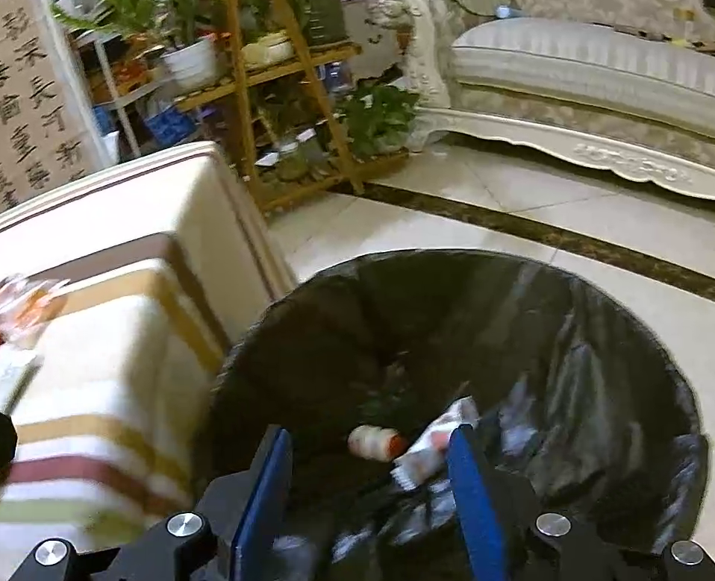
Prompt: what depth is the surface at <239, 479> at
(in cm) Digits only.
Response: 9.0

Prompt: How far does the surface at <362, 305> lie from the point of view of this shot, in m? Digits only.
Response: 0.326

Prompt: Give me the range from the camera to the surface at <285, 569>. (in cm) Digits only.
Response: 18.3

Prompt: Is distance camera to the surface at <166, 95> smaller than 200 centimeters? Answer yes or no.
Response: yes

